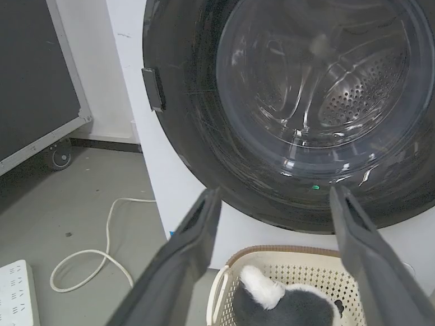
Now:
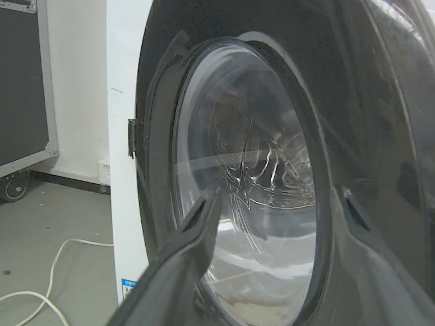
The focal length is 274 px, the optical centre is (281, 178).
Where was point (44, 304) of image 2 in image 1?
[106, 259]
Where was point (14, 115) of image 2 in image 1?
[40, 85]
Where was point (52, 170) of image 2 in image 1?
[90, 135]
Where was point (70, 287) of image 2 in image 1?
[126, 242]
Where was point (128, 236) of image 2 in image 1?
[167, 191]
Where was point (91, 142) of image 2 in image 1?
[119, 103]
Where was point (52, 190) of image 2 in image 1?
[95, 154]
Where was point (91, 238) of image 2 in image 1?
[137, 196]
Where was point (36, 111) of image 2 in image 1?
[60, 78]
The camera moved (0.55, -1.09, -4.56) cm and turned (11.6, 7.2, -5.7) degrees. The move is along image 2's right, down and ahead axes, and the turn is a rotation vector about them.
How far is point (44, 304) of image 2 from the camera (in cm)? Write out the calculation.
In image 1: (106, 259)
Lens distortion: too large to triangulate
Depth by eye: about 64.1 cm
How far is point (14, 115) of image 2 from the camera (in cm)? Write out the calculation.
In image 1: (40, 85)
Lens distortion: too large to triangulate
Depth by eye: about 88.3 cm
